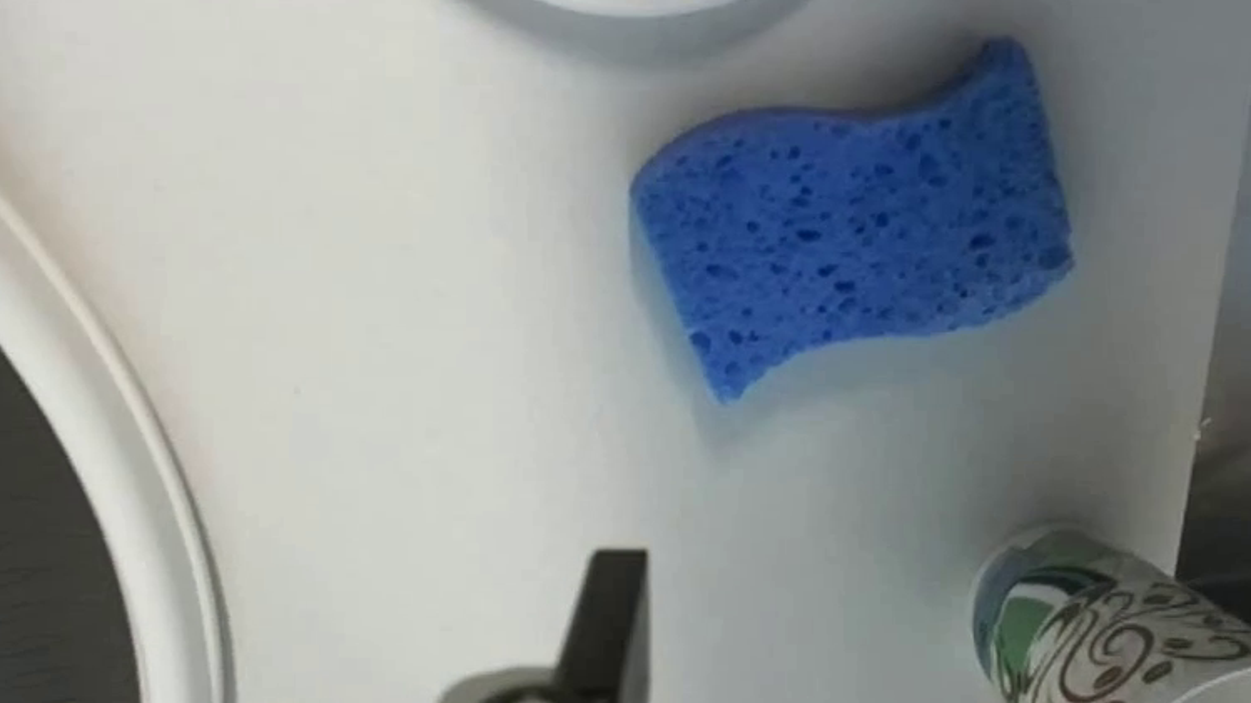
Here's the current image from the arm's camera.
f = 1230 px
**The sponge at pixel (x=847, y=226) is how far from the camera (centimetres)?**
It's roughly 33.3 cm from the lens.

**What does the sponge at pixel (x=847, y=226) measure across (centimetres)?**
Something like 6.5 cm.

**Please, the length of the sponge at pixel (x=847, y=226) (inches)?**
Roughly 4.4 in at its longest.

